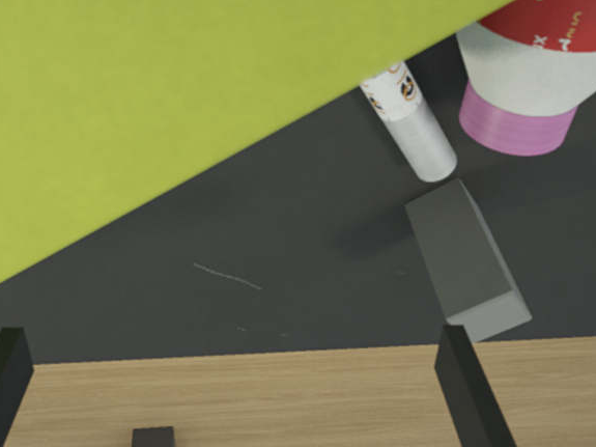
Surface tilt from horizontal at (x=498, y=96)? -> ~55 degrees
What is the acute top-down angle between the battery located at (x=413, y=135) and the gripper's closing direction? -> ~56 degrees
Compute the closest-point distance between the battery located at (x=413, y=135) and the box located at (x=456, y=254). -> ~0.6 inches
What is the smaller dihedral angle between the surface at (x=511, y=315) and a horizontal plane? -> ~0 degrees
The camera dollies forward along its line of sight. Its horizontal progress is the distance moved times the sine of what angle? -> ~46 degrees
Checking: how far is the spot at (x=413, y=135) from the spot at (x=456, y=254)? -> ~1.8 inches
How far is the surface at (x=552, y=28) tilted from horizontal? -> ~26 degrees
